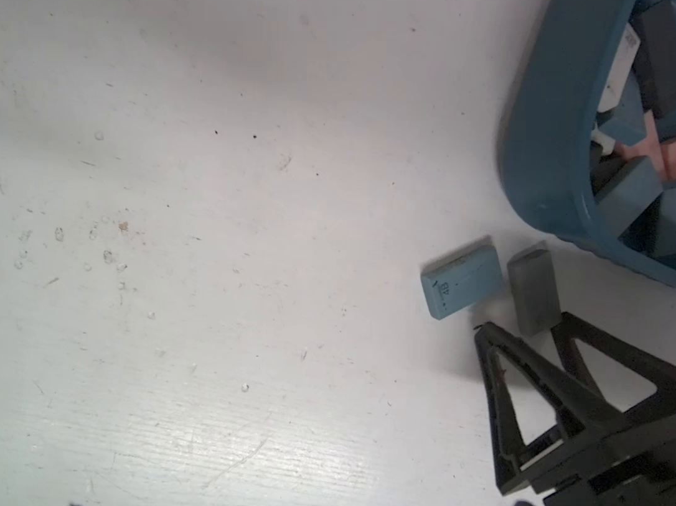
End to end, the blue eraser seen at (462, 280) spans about 1.9 in.
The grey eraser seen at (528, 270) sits 9.9 in from the camera.
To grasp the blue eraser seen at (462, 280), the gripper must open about 1.0 in.
